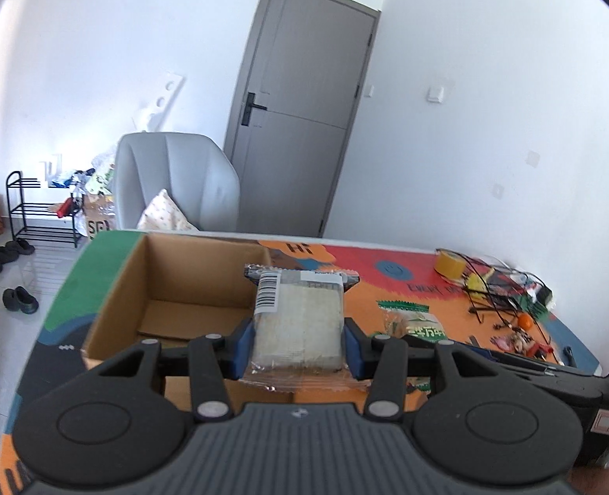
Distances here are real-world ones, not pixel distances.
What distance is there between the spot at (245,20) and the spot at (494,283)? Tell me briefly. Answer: About 199 centimetres.
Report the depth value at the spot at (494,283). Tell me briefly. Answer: Maybe 73 centimetres.
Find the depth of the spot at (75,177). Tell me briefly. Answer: Roughly 133 centimetres from the viewpoint.
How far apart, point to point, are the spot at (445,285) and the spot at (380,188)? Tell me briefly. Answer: Around 113 centimetres, point to point.
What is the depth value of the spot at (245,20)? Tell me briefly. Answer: Estimated at 146 centimetres.
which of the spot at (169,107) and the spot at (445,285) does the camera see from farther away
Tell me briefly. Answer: The farther one is the spot at (169,107).
